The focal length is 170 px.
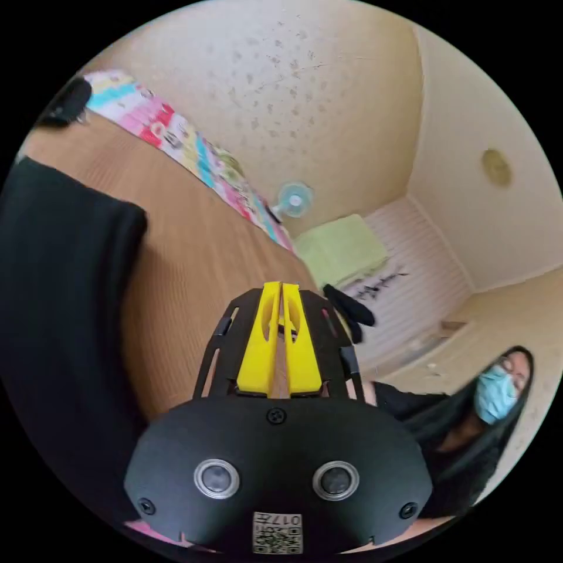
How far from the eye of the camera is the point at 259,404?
0.160 feet
